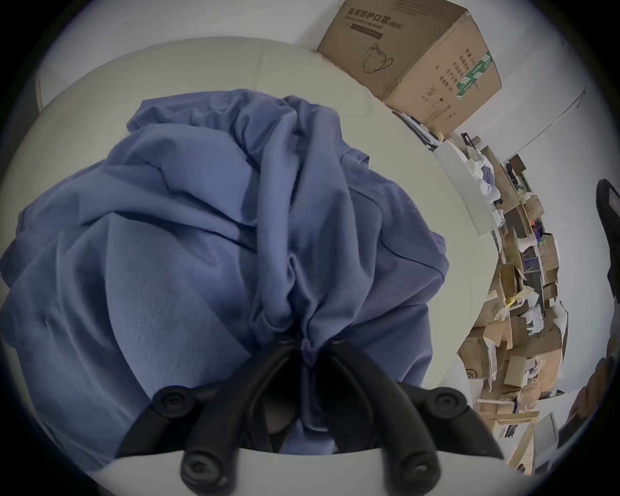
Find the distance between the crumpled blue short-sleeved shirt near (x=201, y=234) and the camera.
9.9 centimetres.
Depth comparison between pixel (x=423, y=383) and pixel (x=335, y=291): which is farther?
Pixel (x=423, y=383).
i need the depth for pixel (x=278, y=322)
9.5 centimetres.
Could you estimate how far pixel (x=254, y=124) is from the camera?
11.9 centimetres.
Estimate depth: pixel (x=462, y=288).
22.1 centimetres.
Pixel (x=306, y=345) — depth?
8.9 centimetres.
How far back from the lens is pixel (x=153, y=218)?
8.9 centimetres.
